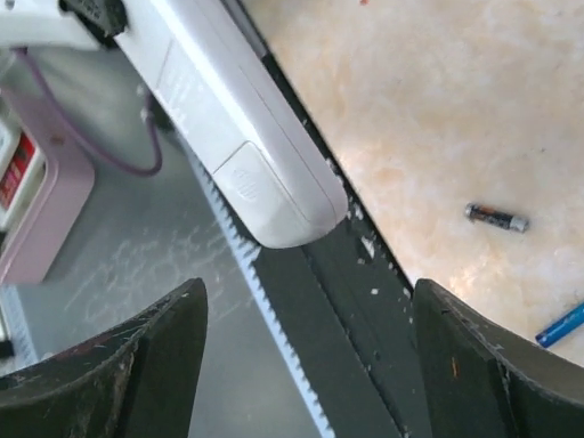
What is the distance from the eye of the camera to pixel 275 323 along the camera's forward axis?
431mm

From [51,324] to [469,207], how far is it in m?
0.52

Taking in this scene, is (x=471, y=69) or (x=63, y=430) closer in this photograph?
(x=63, y=430)

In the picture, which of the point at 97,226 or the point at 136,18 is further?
the point at 97,226

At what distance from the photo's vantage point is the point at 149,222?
0.53 metres

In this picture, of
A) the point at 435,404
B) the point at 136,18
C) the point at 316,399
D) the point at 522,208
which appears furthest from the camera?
the point at 316,399

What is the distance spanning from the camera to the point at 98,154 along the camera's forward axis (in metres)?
0.58

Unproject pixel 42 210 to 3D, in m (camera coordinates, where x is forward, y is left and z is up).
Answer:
(0.563, 0.275, 0.010)

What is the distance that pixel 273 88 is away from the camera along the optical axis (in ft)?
0.45

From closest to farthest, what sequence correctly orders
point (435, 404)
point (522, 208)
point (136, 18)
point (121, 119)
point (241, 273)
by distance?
point (435, 404), point (136, 18), point (522, 208), point (241, 273), point (121, 119)

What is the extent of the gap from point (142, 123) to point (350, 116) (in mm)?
257

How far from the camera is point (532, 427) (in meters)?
0.07

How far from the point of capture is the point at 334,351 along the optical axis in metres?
0.40

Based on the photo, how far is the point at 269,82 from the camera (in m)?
0.14

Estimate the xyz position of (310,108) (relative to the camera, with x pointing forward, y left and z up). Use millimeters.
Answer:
(431, -17, 96)

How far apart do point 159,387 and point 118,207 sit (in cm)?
49.0

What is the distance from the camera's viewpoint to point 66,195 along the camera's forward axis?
0.57 metres

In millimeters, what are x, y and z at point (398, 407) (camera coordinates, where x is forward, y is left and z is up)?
(368, -81, -143)

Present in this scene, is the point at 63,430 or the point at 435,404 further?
the point at 435,404

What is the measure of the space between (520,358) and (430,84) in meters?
0.32

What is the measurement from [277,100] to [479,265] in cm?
25.6

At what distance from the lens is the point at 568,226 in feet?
1.02

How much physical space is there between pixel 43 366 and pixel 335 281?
0.33 metres
